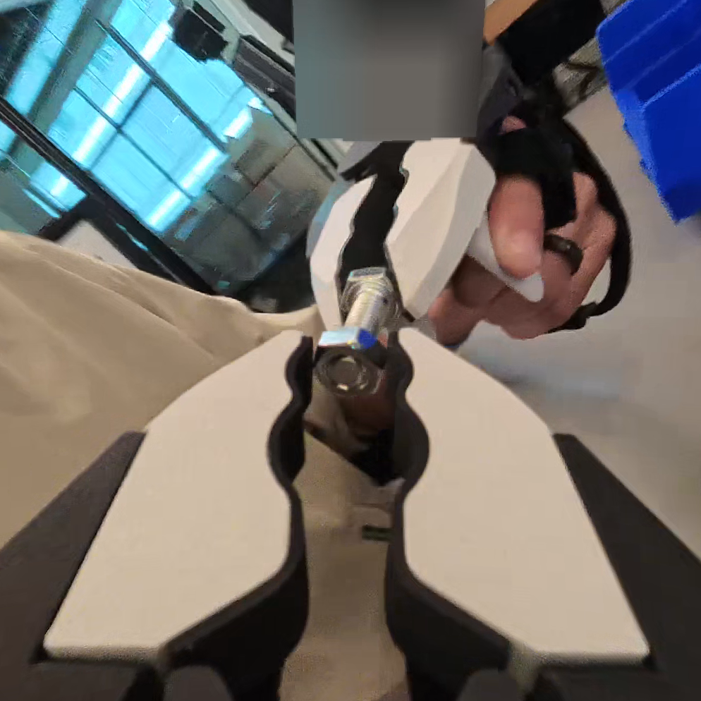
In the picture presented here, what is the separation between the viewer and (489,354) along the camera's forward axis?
44.2cm

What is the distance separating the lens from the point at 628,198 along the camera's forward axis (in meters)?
0.46

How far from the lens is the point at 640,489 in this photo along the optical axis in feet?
0.87

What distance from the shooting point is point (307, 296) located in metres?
4.18

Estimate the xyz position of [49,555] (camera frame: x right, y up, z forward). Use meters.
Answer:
(-0.039, -0.027, 0.072)

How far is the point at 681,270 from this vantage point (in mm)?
352

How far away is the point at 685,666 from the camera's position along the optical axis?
59mm

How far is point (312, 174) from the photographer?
15.379 feet

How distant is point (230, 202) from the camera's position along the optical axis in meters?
4.75

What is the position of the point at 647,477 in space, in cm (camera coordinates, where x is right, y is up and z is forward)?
(14.0, -6.1, 26.7)

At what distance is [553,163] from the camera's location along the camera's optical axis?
7.51 inches

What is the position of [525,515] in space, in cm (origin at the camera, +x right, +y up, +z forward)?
(2.4, -2.3, 7.8)
